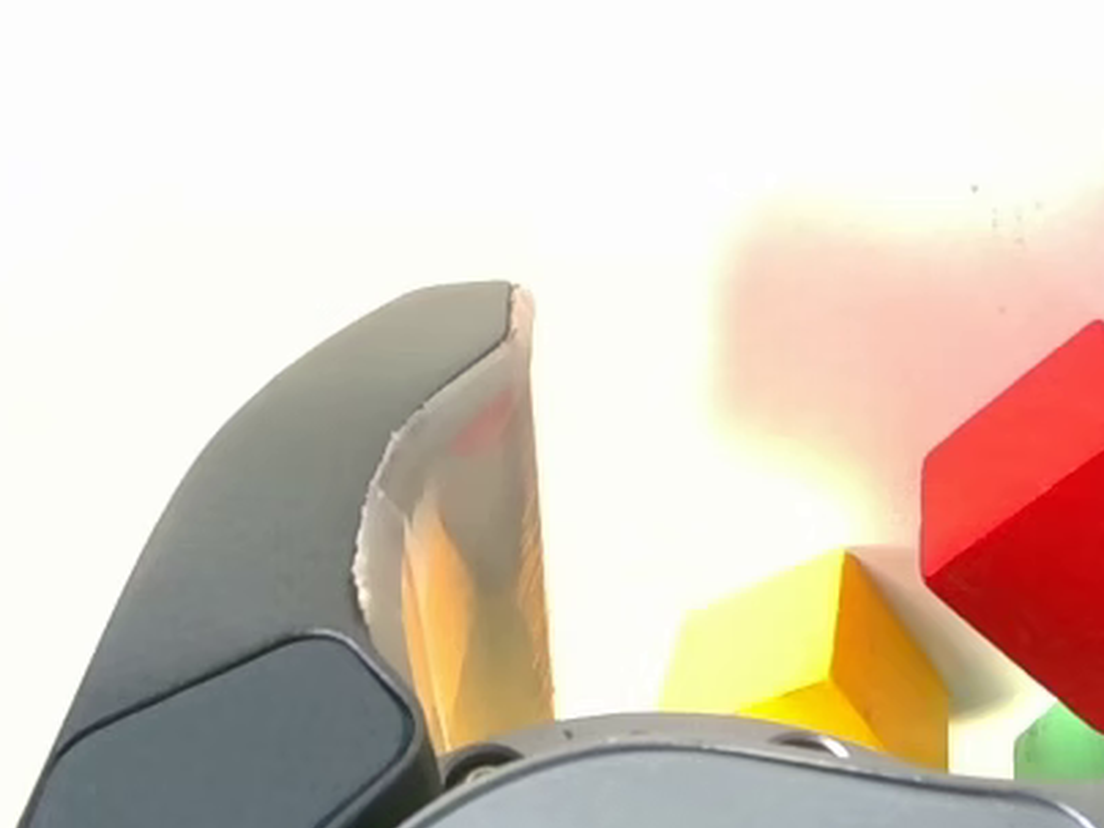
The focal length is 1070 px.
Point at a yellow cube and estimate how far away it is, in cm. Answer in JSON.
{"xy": [810, 649], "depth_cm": 19.2}
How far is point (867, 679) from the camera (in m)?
0.19
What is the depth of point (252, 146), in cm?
22.0
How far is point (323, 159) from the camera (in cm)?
21.6
